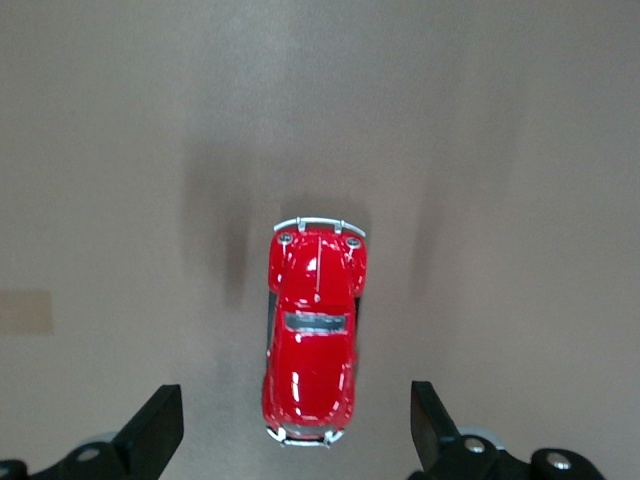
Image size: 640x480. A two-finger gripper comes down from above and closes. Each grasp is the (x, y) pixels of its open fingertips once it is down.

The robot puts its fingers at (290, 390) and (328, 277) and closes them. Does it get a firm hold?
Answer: No

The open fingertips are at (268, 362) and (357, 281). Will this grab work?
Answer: No

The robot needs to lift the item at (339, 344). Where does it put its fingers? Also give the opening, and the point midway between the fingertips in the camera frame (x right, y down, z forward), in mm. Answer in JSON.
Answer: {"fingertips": [[246, 332], [371, 337]], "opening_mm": 60, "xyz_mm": [-7, 44, 187]}

